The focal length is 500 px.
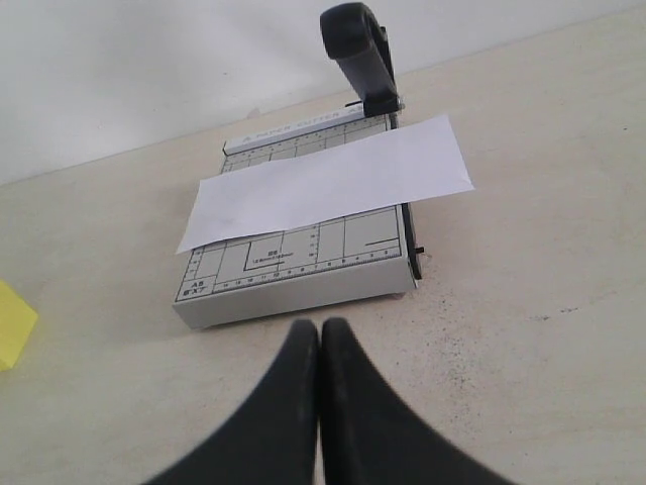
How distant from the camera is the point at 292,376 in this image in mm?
89

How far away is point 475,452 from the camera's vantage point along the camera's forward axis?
25.8 cm

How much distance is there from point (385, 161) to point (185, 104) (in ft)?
1.264

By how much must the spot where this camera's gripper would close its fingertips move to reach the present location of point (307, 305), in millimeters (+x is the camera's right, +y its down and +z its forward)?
(-10, 30, 242)

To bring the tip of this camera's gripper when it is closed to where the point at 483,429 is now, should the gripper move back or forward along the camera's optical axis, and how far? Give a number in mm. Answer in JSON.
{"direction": "forward", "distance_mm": 145}

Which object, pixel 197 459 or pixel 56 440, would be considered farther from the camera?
pixel 56 440

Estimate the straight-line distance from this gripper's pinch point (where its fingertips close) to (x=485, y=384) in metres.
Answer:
0.197

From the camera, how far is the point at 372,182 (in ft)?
1.299

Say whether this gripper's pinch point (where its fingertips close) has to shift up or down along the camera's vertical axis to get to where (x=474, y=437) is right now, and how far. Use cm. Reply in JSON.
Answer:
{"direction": "down", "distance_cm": 8.1}

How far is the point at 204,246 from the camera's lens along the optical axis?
415 millimetres

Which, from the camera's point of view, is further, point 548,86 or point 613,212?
point 548,86

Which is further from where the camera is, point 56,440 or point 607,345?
point 56,440

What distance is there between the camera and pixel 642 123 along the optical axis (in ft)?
1.336

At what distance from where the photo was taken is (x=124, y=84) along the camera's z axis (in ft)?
2.226

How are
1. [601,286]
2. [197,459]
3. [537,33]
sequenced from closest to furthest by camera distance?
[197,459] < [601,286] < [537,33]

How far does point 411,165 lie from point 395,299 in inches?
4.31

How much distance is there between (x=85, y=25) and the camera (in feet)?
2.060

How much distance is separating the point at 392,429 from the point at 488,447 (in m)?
0.217

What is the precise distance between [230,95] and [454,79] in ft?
0.966

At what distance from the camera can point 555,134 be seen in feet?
1.424

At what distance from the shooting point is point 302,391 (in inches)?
3.31

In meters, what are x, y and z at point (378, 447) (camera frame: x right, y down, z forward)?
(0.008, 0.031, 0.068)

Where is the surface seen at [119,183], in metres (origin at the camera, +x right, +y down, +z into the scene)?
(-0.271, -0.051, 0.673)

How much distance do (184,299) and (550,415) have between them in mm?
251

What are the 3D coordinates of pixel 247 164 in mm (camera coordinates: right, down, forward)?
(-74, -57, 498)

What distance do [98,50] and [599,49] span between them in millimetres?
591

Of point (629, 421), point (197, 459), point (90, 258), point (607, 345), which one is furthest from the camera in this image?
point (90, 258)
